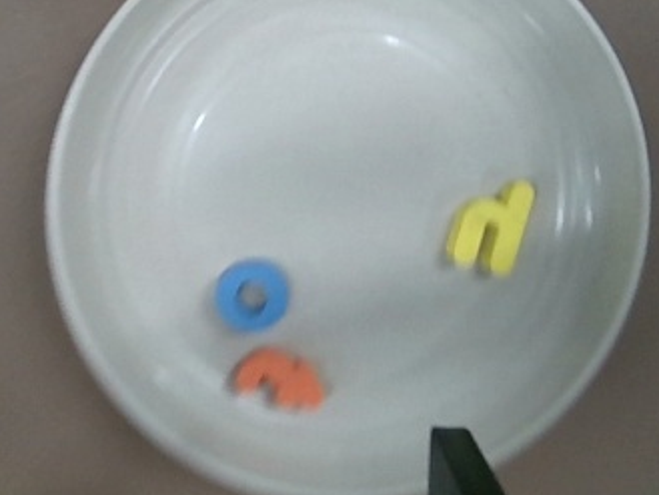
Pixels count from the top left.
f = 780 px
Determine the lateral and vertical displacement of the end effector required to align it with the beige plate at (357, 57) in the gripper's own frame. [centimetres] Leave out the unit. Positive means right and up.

[4.6, 8.3]

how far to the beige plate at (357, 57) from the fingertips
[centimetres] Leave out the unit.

14.9

